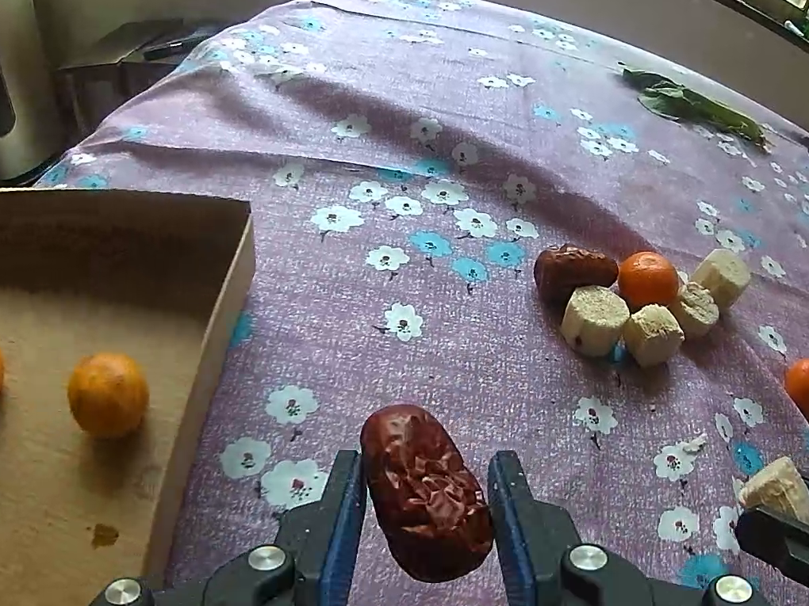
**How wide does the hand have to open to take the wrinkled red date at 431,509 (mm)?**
roughly 24 millimetres

